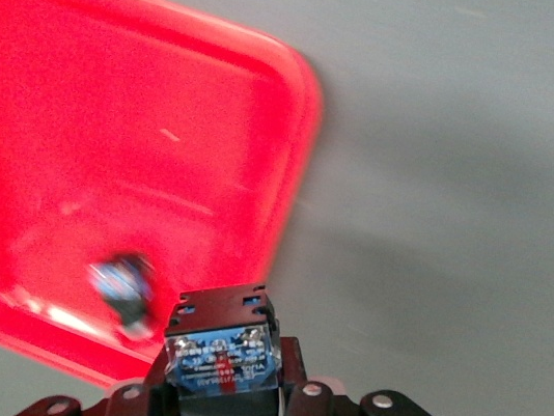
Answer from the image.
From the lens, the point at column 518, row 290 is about 27.0 cm away.
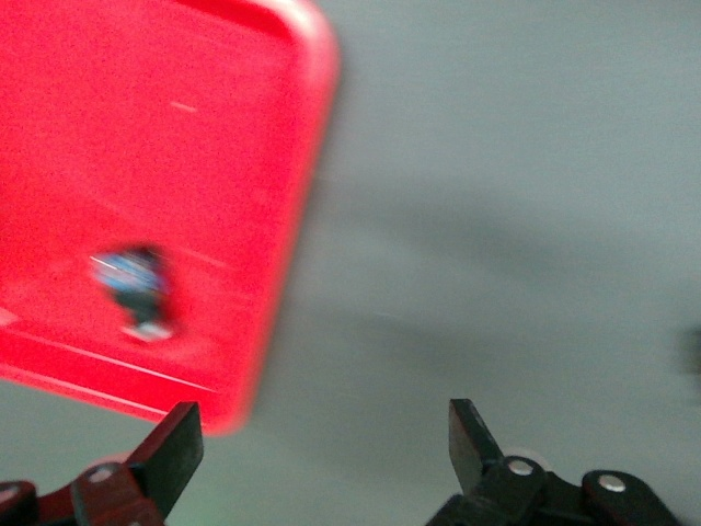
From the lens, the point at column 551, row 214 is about 28.7 cm away.
